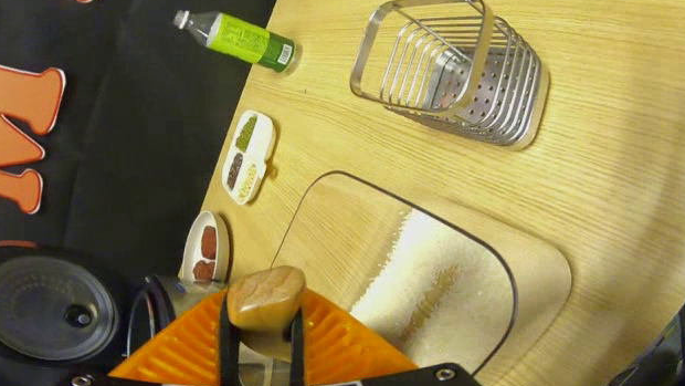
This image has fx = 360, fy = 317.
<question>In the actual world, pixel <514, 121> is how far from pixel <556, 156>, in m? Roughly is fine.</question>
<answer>0.04 m</answer>
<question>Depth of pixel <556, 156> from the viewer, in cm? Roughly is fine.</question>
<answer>21 cm</answer>
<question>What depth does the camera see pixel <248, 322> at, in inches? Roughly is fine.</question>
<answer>4 in</answer>
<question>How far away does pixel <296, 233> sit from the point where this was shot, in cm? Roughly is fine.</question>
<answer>45 cm</answer>
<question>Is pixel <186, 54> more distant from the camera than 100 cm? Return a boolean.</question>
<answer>false</answer>
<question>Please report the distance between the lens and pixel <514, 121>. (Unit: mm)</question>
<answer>211 mm</answer>
